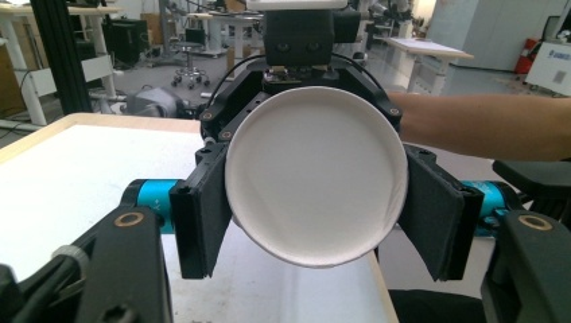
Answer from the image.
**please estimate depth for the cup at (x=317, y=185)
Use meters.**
About 0.089 m

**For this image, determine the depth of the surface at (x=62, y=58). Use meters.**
About 1.157 m

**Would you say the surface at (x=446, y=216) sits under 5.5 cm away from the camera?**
No

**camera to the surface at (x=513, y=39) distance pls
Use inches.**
About 179.3 in

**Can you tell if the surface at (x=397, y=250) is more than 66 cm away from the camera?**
Yes

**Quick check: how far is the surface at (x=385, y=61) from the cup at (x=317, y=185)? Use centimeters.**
About 476.5 cm

